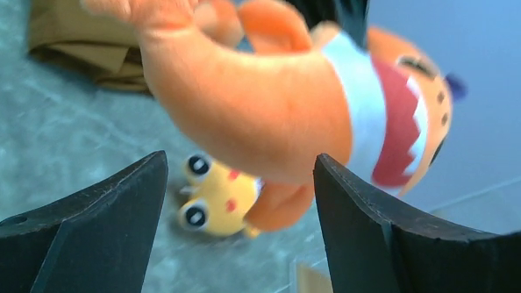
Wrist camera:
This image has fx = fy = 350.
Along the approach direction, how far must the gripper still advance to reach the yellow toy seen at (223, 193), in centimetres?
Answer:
Roughly 12.4 centimetres.
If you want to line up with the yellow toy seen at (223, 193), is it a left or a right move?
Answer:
Left.
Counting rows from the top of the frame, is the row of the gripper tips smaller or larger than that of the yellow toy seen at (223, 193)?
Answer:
Smaller.
